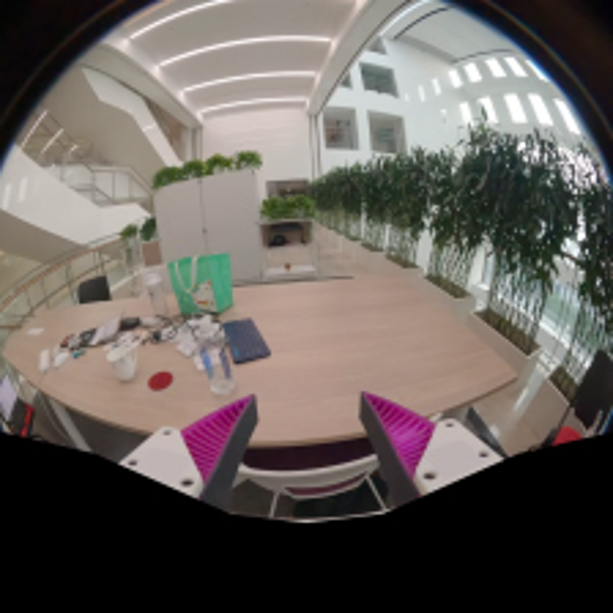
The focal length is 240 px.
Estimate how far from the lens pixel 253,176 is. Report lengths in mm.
approximately 2891 millimetres
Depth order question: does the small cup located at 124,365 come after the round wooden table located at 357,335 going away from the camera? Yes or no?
no
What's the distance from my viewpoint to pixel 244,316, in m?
approximately 1.017 metres
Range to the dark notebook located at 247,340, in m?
approximately 0.808 metres
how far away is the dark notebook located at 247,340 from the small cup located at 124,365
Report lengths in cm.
approximately 44.5 centimetres
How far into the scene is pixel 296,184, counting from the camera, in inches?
approximately 263.3 inches
